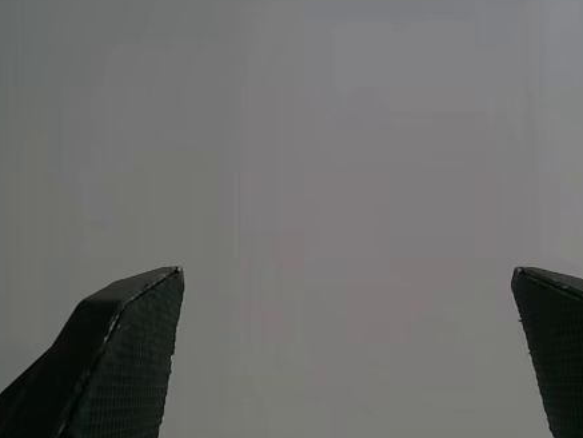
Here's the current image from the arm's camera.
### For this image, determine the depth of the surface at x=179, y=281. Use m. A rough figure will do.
0.11

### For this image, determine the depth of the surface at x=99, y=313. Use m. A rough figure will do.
0.08

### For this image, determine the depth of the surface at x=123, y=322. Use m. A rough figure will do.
0.07

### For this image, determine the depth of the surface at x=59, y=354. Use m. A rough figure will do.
0.07

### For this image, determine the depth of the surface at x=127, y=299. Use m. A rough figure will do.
0.08

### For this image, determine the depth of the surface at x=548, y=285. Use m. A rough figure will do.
0.09

